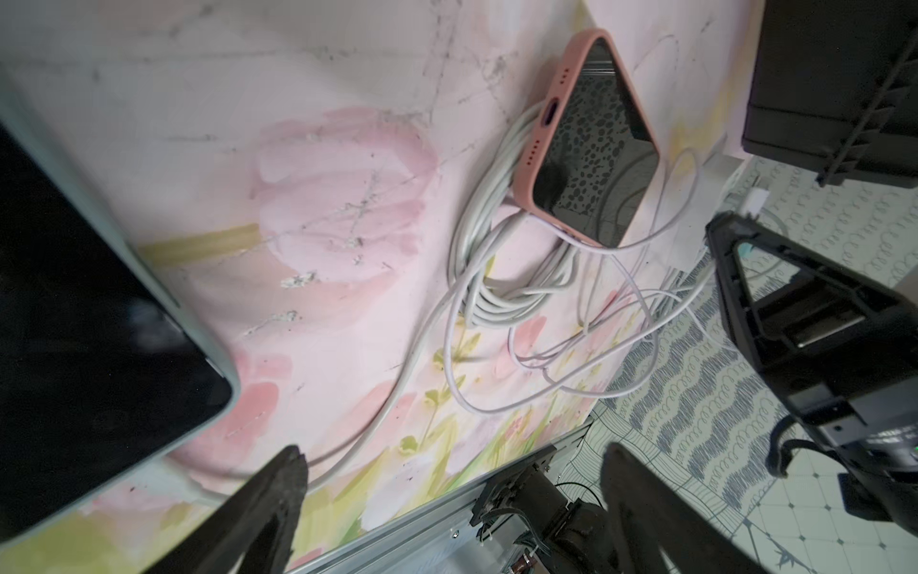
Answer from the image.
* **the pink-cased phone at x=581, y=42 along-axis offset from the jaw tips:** 4 in.
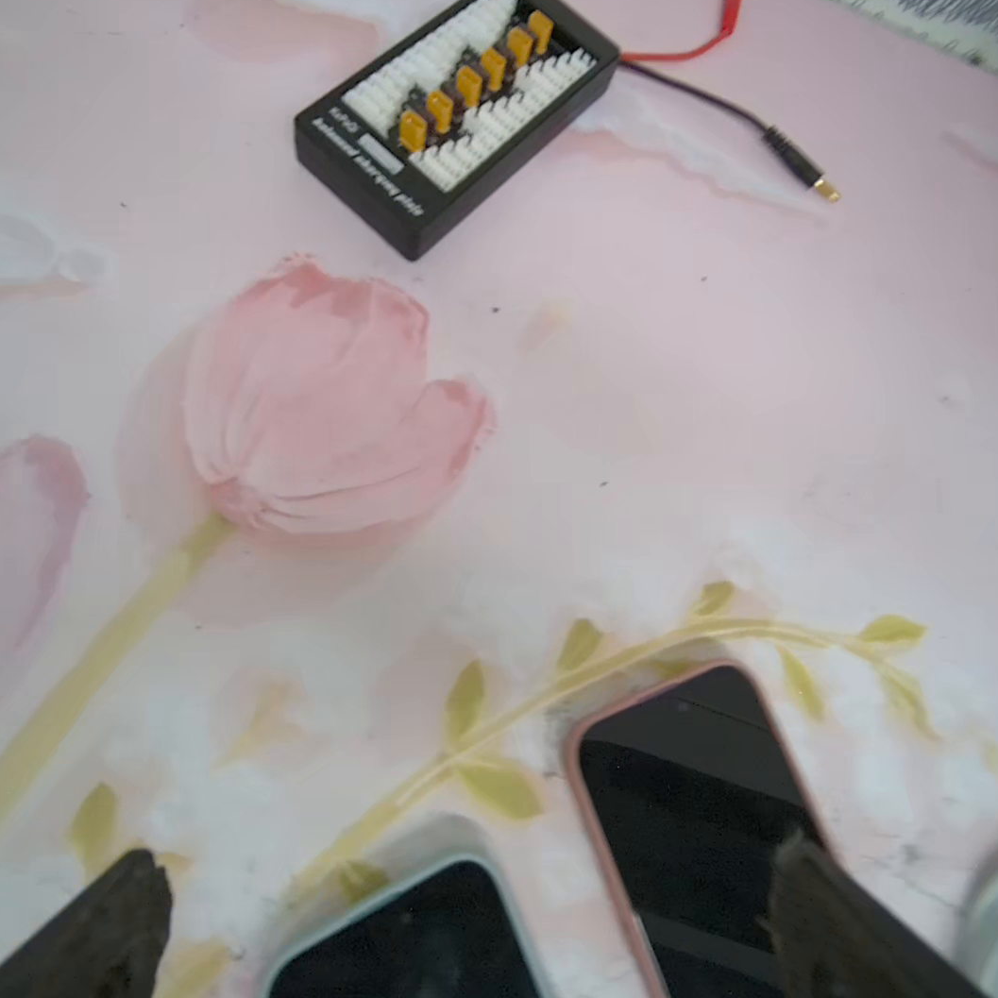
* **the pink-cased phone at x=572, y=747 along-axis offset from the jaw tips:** 4 in.
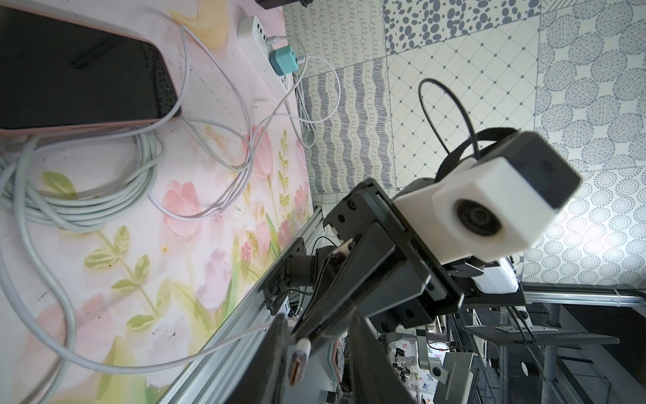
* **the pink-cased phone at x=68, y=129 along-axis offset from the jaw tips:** 4 in.
